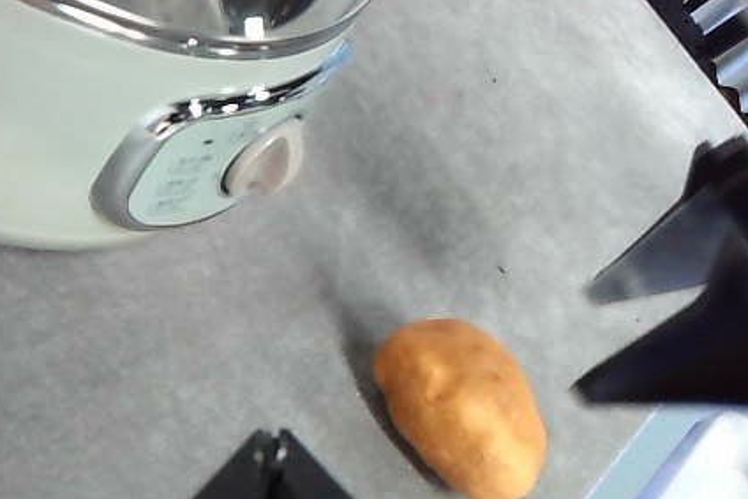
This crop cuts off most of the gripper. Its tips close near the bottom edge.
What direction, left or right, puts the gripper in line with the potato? right
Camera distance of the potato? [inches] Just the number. 14.2
